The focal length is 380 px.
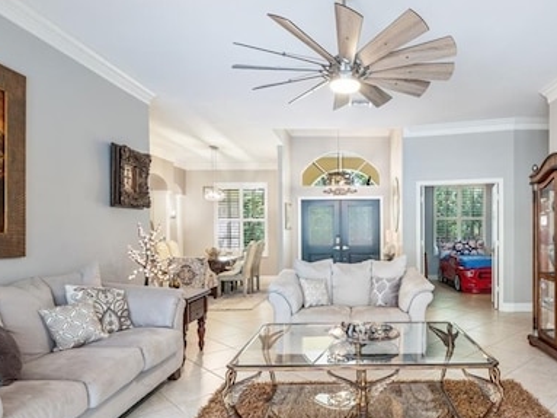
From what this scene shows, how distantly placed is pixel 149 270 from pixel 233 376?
7.57ft

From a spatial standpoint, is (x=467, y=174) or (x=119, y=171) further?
(x=467, y=174)

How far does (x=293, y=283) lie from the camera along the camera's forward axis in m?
4.02

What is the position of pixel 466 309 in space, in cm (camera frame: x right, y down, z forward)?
(299, 160, 557)

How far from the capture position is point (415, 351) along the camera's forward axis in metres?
2.24

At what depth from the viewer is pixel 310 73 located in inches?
156

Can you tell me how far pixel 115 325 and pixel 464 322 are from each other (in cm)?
414

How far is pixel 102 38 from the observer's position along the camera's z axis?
12.0 feet

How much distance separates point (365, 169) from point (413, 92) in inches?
195

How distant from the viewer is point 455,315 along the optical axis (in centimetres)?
523

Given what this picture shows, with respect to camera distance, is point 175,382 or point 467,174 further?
point 467,174

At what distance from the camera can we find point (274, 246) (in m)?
9.54

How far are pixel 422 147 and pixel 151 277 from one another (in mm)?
4317

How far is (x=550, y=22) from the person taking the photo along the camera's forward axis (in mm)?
2745

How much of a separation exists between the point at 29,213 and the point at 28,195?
0.13 metres

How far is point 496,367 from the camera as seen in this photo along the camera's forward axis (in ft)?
6.23

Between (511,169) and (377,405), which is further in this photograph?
(511,169)

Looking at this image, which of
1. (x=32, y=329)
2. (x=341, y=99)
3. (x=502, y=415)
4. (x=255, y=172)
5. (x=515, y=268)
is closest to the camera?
(x=502, y=415)

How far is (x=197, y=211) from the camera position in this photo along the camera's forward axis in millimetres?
9978

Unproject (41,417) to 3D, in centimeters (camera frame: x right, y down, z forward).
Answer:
(-107, 98, 197)

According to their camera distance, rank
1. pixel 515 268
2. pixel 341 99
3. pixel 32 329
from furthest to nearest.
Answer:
pixel 515 268 > pixel 341 99 > pixel 32 329

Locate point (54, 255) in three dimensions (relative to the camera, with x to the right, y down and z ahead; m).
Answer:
(-1.78, 0.41, 3.57)

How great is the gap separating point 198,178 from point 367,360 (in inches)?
332
